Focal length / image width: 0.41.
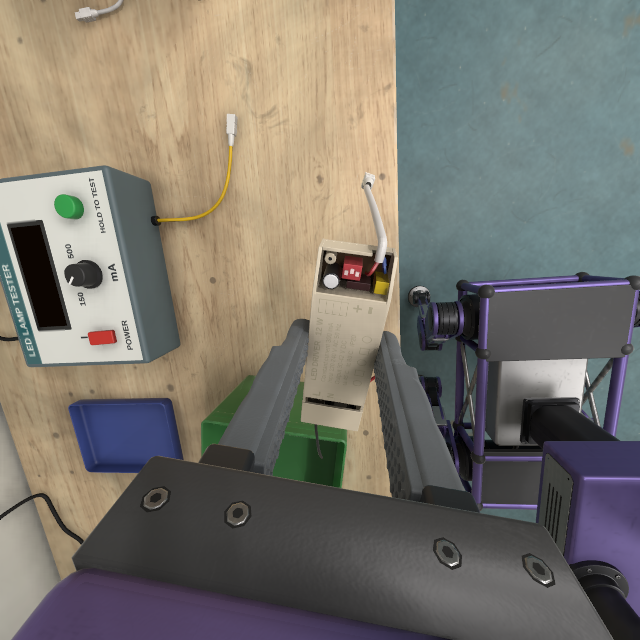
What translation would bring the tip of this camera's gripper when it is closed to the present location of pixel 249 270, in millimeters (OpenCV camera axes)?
(-107, -76, 210)

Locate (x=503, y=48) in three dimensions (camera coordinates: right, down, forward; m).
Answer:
(0.657, -0.972, 1.019)

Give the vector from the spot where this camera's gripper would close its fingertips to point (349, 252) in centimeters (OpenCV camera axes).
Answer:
(0.1, -4.2, -3.4)

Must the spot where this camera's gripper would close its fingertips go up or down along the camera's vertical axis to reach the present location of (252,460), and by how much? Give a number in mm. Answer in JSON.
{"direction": "down", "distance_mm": 25}

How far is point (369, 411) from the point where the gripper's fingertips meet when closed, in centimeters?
27.1

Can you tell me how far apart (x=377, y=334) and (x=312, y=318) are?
0.110ft

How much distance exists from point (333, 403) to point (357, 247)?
98mm

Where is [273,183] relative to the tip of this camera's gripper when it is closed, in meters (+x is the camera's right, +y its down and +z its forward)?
(-0.071, -0.179, 0.183)

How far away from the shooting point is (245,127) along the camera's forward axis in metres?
0.340

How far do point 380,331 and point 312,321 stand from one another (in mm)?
34

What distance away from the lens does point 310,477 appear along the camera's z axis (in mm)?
434

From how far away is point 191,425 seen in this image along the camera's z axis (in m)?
0.441

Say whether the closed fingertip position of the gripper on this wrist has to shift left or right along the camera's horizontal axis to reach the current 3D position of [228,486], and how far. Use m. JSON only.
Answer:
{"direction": "left", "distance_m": 0.031}

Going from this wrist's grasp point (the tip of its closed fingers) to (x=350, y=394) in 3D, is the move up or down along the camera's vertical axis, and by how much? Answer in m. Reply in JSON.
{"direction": "down", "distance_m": 0.033}

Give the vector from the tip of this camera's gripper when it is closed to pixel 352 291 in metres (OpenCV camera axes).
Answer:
(0.003, -0.025, -0.028)

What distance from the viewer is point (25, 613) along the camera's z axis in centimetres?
49.5

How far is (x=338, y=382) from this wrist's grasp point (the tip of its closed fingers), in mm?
26

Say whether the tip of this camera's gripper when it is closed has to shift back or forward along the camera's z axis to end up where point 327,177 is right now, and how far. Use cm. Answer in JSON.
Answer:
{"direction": "forward", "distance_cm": 17.5}

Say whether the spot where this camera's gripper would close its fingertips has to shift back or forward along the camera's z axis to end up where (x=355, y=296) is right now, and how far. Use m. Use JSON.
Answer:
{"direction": "back", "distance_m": 0.033}

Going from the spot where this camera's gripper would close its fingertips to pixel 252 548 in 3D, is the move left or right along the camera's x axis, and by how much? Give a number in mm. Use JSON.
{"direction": "left", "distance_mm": 24}
